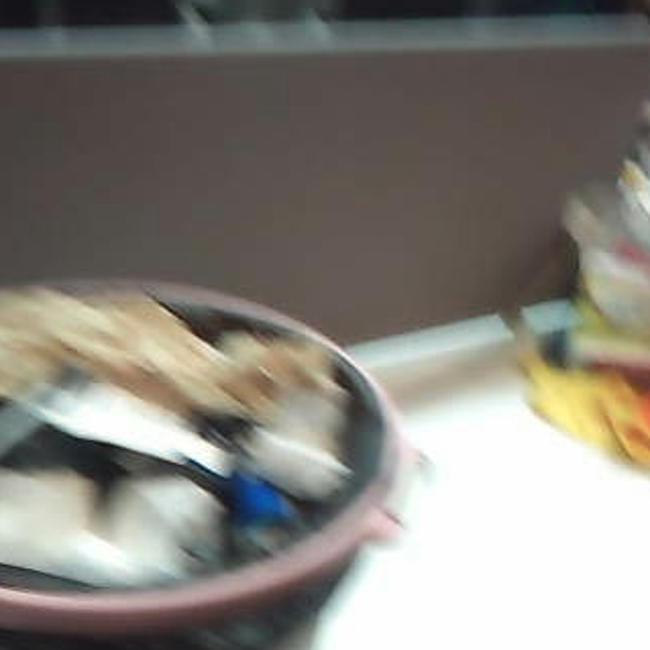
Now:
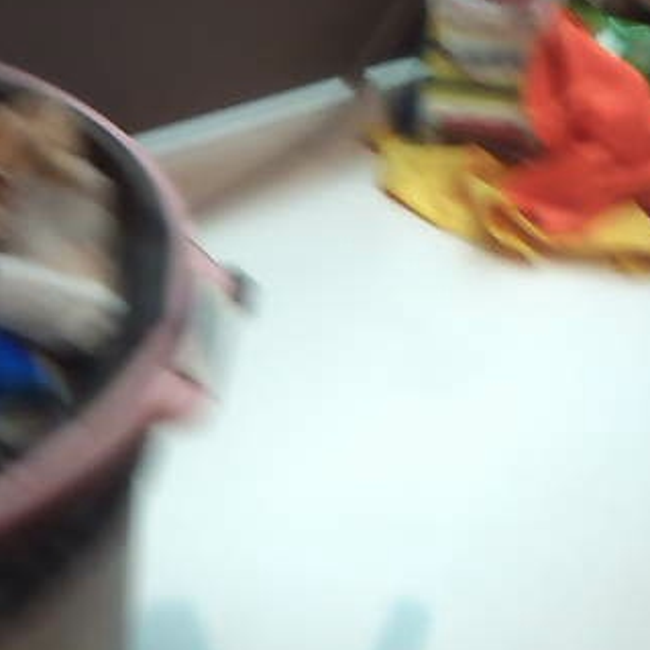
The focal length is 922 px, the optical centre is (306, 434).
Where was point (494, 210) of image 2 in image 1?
[630, 432]
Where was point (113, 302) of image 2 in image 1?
[340, 467]
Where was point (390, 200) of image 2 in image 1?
[537, 417]
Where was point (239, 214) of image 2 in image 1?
[408, 421]
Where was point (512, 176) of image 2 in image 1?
[648, 404]
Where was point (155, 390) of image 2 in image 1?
[370, 520]
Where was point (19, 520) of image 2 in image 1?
[282, 591]
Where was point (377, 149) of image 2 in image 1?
[529, 377]
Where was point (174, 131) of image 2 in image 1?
[360, 353]
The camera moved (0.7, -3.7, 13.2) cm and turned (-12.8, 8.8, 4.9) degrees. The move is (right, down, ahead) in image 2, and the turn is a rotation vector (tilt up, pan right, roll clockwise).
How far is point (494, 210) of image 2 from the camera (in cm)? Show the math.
Same point in image 1: (630, 432)
Lens distortion: small
Without the rotation = (630, 432) rotated by (12.8, -8.8, -4.9) degrees = (474, 205)
Shift in x = 474 - 494 = -20 px
Pixels from centre = 474 - 306 = 168 px
Depth = (focal length * move right - pixels from centre * move ahead) / shift = (922 * 0.7 - 168 * 13.2) / (-20) = (645.4 - 2217.6) / (-20) = -1572.2 / (-20) = 78.6 cm
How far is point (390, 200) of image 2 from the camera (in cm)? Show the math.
Same point in image 1: (537, 417)
Lens distortion: small
Without the rotation = (537, 417) rotated by (12.8, -8.8, -4.9) degrees = (384, 196)
Shift in x = 384 - 390 = -6 px, too small to triangulate
Estimated depth: about 81.7 cm
